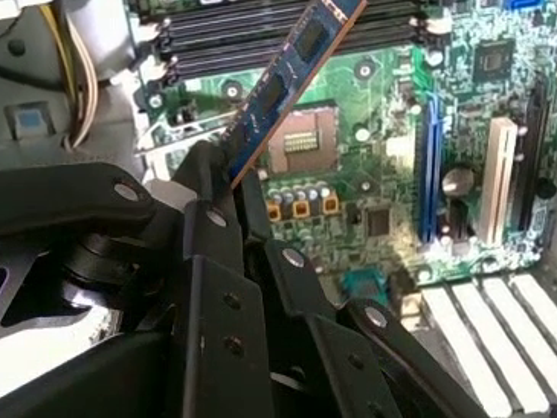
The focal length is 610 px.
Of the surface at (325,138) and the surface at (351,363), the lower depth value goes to the surface at (351,363).
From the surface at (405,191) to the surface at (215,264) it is 30.8 cm.
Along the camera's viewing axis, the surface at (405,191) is 39.3 cm out.
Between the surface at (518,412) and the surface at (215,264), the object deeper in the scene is the surface at (518,412).
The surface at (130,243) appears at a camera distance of 10.3 cm.
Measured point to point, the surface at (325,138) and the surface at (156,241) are 26.3 cm apart.
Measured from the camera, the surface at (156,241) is 10.9 cm away.
